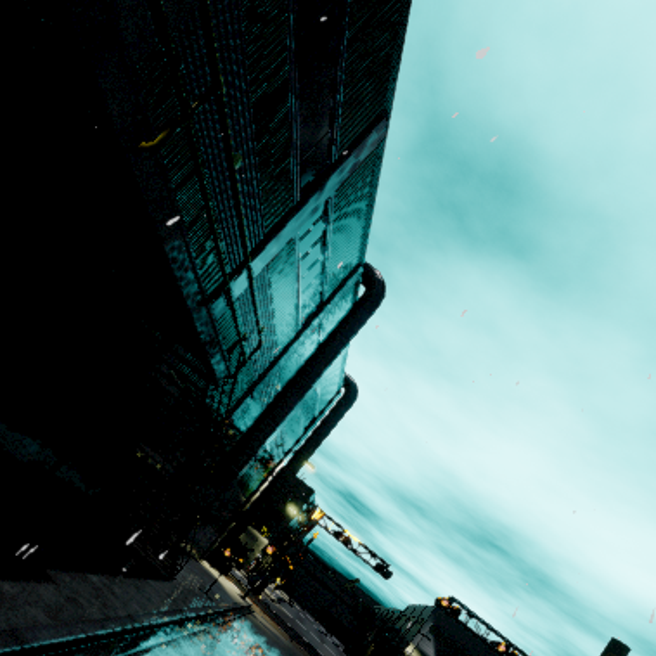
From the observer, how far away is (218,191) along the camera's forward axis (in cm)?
1262

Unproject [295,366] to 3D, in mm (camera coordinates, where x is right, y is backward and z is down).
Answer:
(-1695, -26186, 1848)

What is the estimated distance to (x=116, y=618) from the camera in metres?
9.55

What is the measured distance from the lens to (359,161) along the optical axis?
18.1 metres

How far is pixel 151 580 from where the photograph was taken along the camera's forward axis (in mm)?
15565

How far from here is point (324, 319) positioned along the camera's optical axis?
84.6 ft

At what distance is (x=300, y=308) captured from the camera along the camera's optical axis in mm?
21989

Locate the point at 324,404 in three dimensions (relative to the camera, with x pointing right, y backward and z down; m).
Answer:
(-0.44, -38.21, 5.33)

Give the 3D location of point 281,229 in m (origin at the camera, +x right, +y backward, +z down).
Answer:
(-1.42, -15.97, -2.67)

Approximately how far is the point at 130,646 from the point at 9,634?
4.35m

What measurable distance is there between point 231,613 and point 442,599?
15.9m

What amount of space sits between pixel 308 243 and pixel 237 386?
237 inches

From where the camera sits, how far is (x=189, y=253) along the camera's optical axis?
23.3ft

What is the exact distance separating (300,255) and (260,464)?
1761 cm

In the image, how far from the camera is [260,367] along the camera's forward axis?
22010 millimetres

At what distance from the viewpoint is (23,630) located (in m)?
6.19

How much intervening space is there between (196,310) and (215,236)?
1.40 m

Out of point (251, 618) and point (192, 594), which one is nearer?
point (192, 594)

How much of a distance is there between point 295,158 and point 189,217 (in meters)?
3.89
